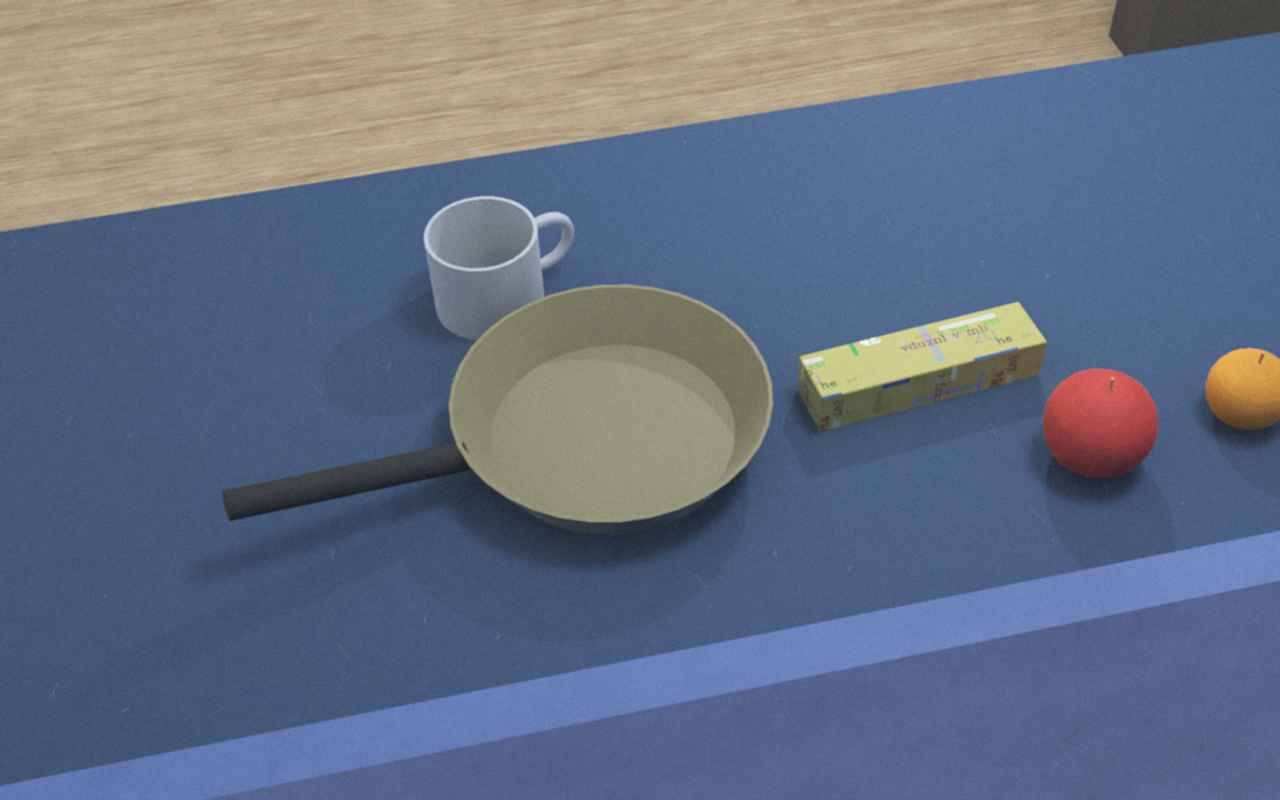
**Question:** Camera distance of the pan at pixel x=582, y=415?
1. 252 cm
2. 117 cm
**Answer:** 2

**Question:** which one closer to camera, the point at x=355, y=39 or the mug at pixel x=486, y=245?
1. the point at x=355, y=39
2. the mug at pixel x=486, y=245
**Answer:** 2

**Question:** How far from the camera would you say the box at pixel x=920, y=366 is?
1. 60 cm
2. 115 cm
**Answer:** 2

**Question:** Please compare the point at x=5, y=88 and the point at x=733, y=437 and say which is nearer to the camera.
1. the point at x=5, y=88
2. the point at x=733, y=437
**Answer:** 2

**Question:** Depth estimate for the point at x=330, y=286, please.
1. 61 cm
2. 128 cm
3. 29 cm
4. 14 cm
**Answer:** 2

**Question:** The point at x=349, y=344 vs the point at x=217, y=599: how much deeper into the scene is the first?
1. 17 cm
2. 34 cm
**Answer:** 1

**Question:** What is the depth value of the point at x=915, y=353?
1. 116 cm
2. 75 cm
**Answer:** 1

